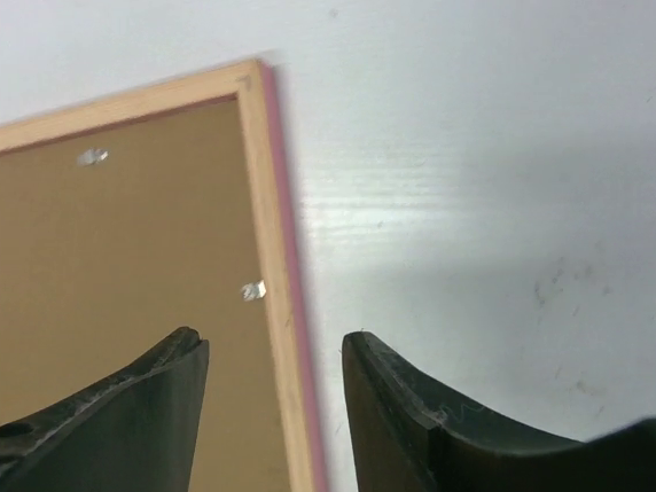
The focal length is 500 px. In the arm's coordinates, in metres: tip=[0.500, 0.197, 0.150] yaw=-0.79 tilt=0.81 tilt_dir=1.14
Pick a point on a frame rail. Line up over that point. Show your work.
Frame rail: pixel (274, 229)
Going straight down, the gripper lands at: (361, 277)
Gap right in the image ≈ -0.048 m
Gap up in the image ≈ 0.027 m
Image right, in the arm's axes = (cos(yaw), sin(yaw)) = (cos(-0.79), sin(-0.79)) = (0.704, -0.710)
Image up, in the arm's axes = (-sin(yaw), cos(yaw)) = (0.710, 0.704)
Move = gap right × image right + gap up × image up = -0.048 × (0.704, -0.710) + 0.027 × (0.710, 0.704) = (-0.015, 0.053) m
Target = tip + move = (0.500, 0.197) + (-0.015, 0.053) = (0.485, 0.250) m
Length of the move = √((-0.015)² + 0.053²) = 0.055 m
Lined up before the move (within 0.02 m)? 0.055 ≥ 0.02, so no
